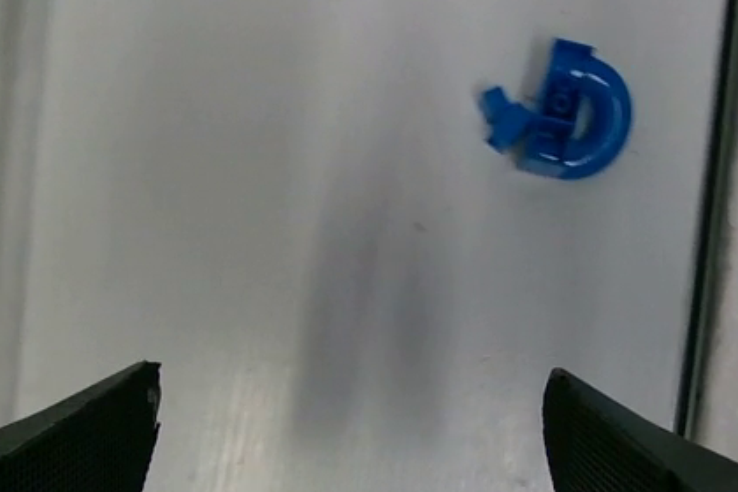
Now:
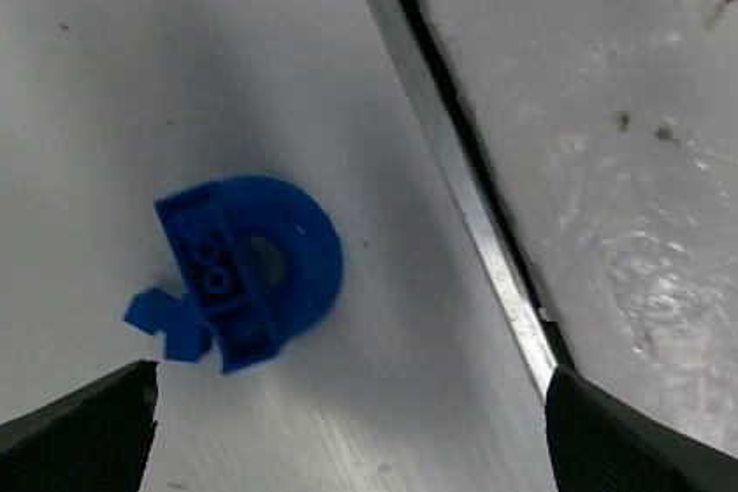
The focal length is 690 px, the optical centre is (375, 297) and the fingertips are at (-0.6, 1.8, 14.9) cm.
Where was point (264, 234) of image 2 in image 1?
[592, 96]
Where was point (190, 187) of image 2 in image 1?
[580, 42]
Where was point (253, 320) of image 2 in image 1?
[550, 150]
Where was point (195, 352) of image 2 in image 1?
[511, 142]
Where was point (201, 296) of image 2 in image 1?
[546, 105]
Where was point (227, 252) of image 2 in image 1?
[576, 91]
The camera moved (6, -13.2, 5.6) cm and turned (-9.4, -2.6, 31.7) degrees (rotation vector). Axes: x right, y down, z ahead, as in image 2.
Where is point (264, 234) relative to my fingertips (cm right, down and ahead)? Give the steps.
In image 1: (592, 96)
Lens distortion: small
Corrected for the turn = (592, 96) rotated by (9.4, 2.6, -31.7) degrees = (460, -135)
Shift in y = -135 - 234 = -369 px
Pixels from centre = -135 - 297 = -432 px
Depth = (focal length × move down - pixels from centre × move ahead) / shift = (690 × (-13.2) - (-432) × 5.6) / (-369) = (-9108 - (-2419.2)) / (-369) = -6688.8 / (-369) = 18.1 cm
Right of the camera = (x - centre x) × depth / focal length = (264 - 375) × 18.1 / 690 = -2.9 cm
Down from the camera = (y - centre y) × depth / focal length = (234 - 297) × 18.1 / 690 = -1.7 cm
Offset = (right, down, depth) - fingertips = (-2.9, -1.7, 18.1) - (-0.6, 1.8, 14.9) = (-2.3, -3.5, 3.2) cm
Is that point where the fingertips would close? no
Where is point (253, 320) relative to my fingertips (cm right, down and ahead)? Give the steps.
In image 1: (550, 150)
Lens distortion: small
Corrected for the turn = (550, 150) rotated by (9.4, 2.6, -31.7) degrees = (451, -56)
Shift in y = -56 - 320 = -376 px
Pixels from centre = -56 - 297 = -353 px
Depth = (focal length × move down - pixels from centre × move ahead) / shift = (690 × (-13.2) - (-353) × 5.6) / (-376) = (-9108 - (-1976.8)) / (-376) = -7131.2 / (-376) = 19.0 cm
Right of the camera = (x - centre x) × depth / focal length = (253 - 375) × 19.0 / 690 = -3.4 cm
Down from the camera = (y - centre y) × depth / focal length = (320 - 297) × 19.0 / 690 = 0.6 cm
Offset = (right, down, depth) - fingertips = (-3.4, 0.6, 19.0) - (-0.6, 1.8, 14.9) = (-2.8, -1.2, 4.1) cm
Is that point where the fingertips would close? no
